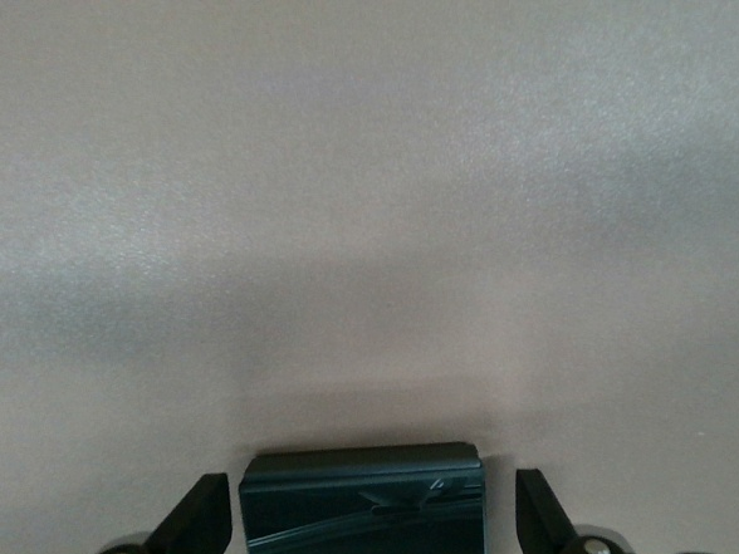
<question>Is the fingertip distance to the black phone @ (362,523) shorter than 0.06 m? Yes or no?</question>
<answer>Yes</answer>
